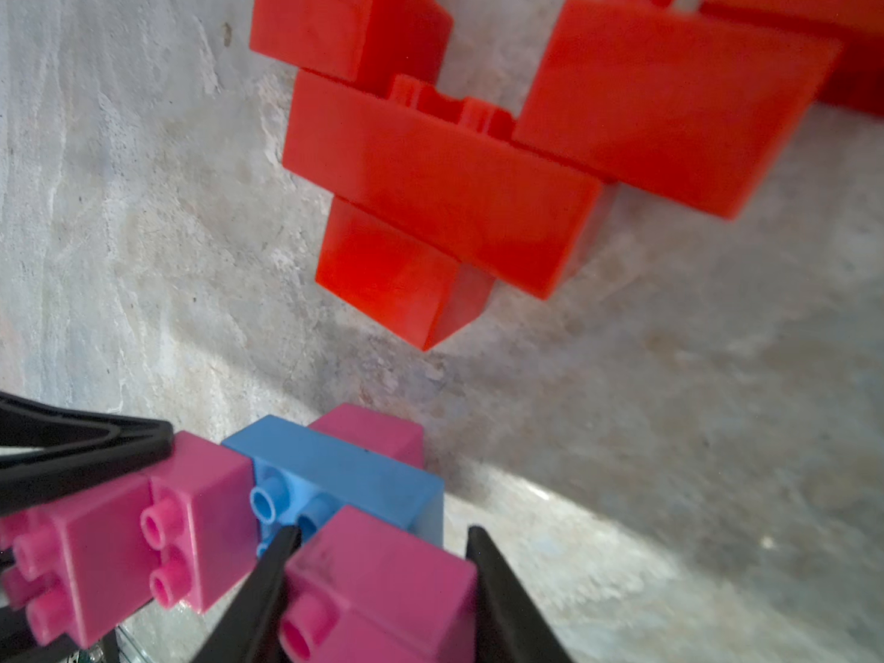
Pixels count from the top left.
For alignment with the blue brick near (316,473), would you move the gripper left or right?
Looks like left.
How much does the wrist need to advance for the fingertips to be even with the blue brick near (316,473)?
Around 1.3 cm forward.
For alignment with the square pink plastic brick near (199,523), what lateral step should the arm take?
Roughly 4.6 cm to the left for the square pink plastic brick near (199,523).
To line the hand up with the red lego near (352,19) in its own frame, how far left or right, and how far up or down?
Aligning the claw with the red lego near (352,19) in the tool frame takes 0.8 cm to the left and 10.0 cm up.
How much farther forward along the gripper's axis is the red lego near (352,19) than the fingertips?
That'd be 2.8 cm.
